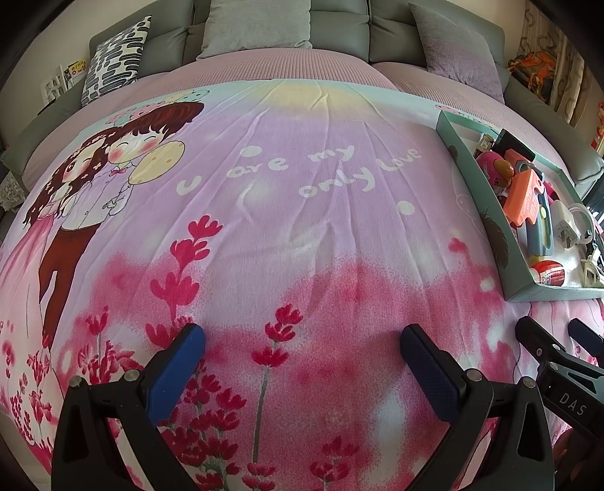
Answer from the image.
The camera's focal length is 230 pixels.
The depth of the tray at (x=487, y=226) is five inches.
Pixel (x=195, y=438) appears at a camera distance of three inches.
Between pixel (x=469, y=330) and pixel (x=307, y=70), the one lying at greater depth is pixel (x=307, y=70).
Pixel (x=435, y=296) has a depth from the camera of four inches.
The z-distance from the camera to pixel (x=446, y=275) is five inches.
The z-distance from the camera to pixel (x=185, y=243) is five inches.
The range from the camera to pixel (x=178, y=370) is three inches.
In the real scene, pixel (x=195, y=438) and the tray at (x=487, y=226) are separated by nine inches, point to point.
